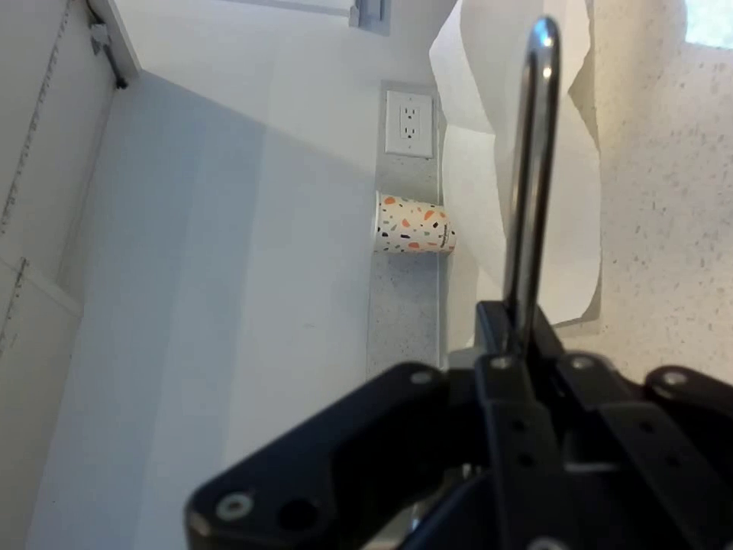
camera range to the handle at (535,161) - 0.13 meters
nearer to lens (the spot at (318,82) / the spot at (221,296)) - The spot at (221,296)
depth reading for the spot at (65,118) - 0.75 meters
